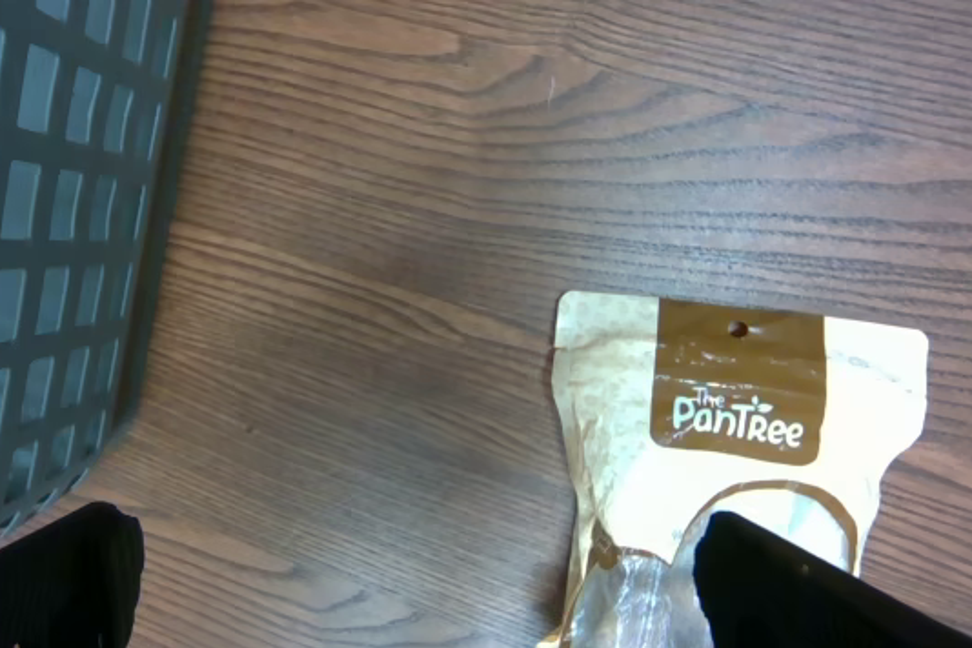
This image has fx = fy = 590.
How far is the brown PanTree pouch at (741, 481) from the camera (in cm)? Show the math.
Actual span ≈ 13.1 cm
Opposite edges: (570, 473), (878, 489)
Span in the image = √((878 - 570)² + (489 - 473)²) = 308 px
Distance = focal length · actual span / span in the image = 590 · 13.1 / 308 = 25.1 cm
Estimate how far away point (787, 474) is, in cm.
24.7
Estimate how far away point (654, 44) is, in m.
0.261
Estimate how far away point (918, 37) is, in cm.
24.2
